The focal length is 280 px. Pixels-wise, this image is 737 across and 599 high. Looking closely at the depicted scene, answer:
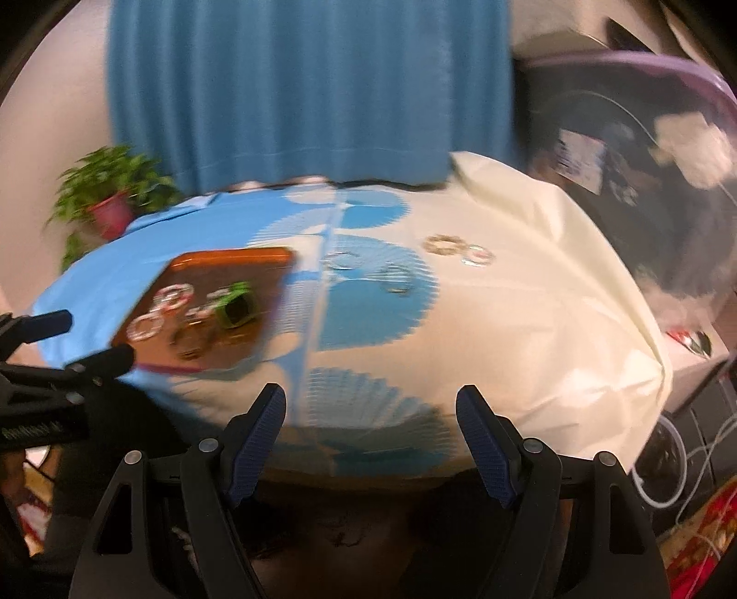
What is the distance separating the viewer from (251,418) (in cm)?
8.5

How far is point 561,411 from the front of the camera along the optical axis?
238mm

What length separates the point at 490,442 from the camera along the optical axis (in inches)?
3.01

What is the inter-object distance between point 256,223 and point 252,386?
1.397 ft

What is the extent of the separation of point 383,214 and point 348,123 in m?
0.279

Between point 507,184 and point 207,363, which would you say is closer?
point 207,363

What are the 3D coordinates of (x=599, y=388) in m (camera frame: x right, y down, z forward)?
(0.262, 0.087, 0.237)

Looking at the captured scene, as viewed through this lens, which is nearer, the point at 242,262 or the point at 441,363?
the point at 441,363

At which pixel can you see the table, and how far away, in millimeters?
(530, 323), 318 millimeters

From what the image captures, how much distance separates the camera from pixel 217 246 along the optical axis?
18.96 inches

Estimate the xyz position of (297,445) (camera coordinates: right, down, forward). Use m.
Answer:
(-0.074, 0.136, 0.262)

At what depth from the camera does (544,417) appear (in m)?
0.241

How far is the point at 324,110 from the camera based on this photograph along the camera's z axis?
598 mm

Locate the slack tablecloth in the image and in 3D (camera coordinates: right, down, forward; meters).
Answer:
(507, 369), at (0.143, 0.059, 0.266)

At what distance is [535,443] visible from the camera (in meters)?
0.070

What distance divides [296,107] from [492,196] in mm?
565

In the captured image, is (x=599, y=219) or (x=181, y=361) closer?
(x=181, y=361)

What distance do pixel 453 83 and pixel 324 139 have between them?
1.226 feet

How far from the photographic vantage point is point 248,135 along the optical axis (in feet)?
2.125
